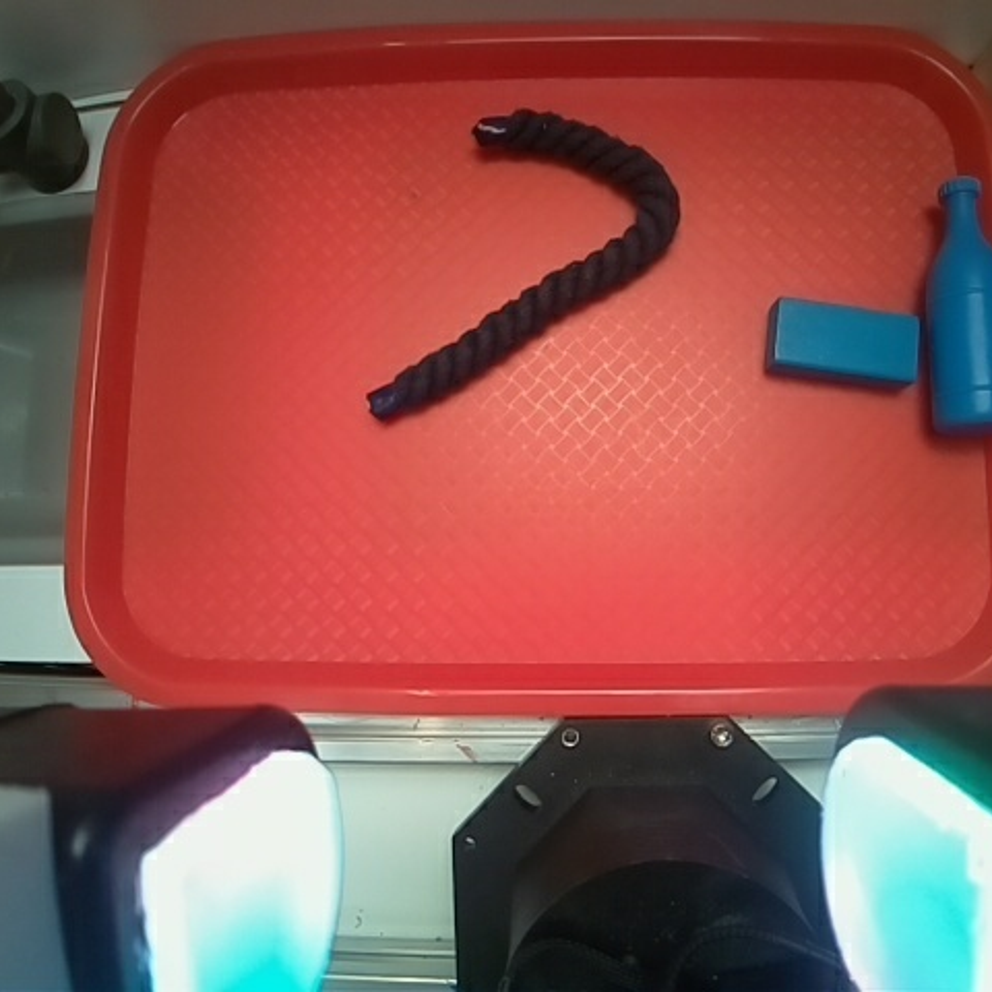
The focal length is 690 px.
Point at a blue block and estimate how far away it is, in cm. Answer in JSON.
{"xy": [840, 342], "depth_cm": 28.1}
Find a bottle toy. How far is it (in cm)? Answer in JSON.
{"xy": [968, 333], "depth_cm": 26.8}
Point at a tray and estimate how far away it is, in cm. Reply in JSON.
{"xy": [544, 618], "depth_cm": 28.5}
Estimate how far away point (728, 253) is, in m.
0.299
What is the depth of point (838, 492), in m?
0.288
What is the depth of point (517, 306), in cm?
28.8
